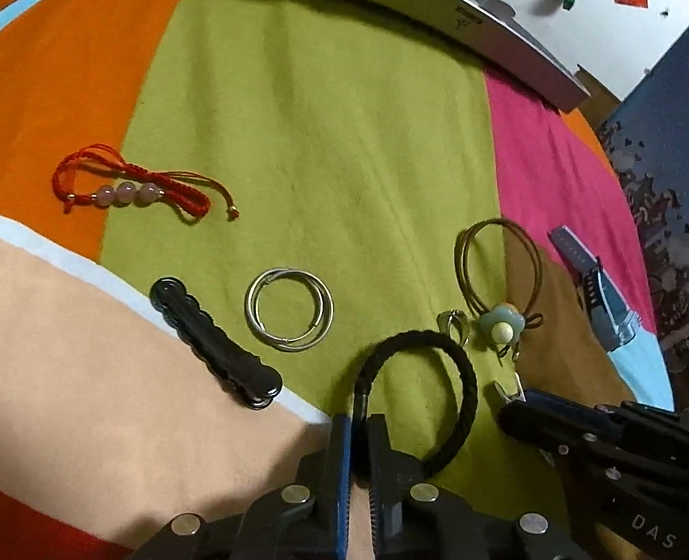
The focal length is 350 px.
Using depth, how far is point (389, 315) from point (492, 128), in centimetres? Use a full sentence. The Euclidean distance from point (389, 315) to point (492, 128) measures 16.2 centimetres.
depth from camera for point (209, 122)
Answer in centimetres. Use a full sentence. Measured from the camera, point (209, 122) is 13.3 centimetres away.
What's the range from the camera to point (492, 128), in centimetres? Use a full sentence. The distance from the camera to point (492, 128) is 21.3 centimetres.
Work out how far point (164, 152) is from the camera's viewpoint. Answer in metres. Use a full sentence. From the lens, point (164, 152) is about 0.122 metres away.
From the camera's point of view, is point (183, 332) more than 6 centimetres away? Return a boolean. True
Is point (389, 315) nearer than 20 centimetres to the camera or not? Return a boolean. True
